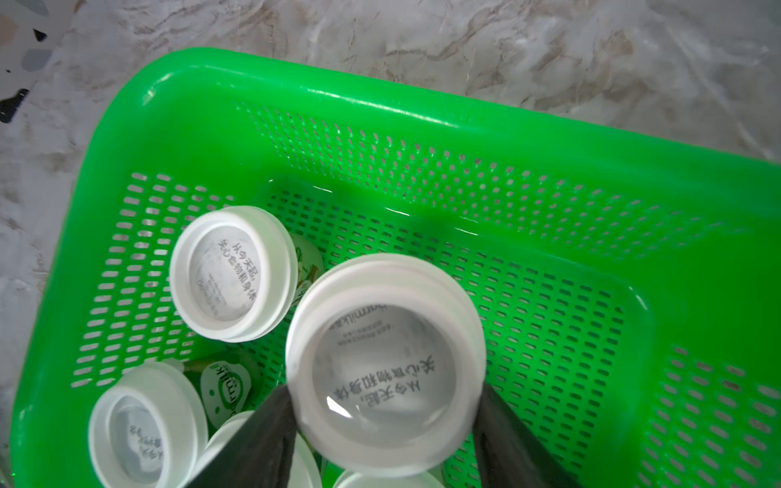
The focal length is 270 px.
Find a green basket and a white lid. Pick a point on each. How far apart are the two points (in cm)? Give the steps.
Green basket: at (606, 238), depth ≈ 14.7 cm
White lid: at (147, 436), depth ≈ 16.2 cm
Offset in the image plane ≈ 28.1 cm
Depth offset = 16.2 - 14.7 = 1.5 cm
Total distance = sqrt(offset in the image plane^2 + depth offset^2) = sqrt(28.1^2 + 1.5^2) = 28.1 cm
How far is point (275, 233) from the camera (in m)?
0.15
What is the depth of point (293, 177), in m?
0.22
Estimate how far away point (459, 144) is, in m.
0.12
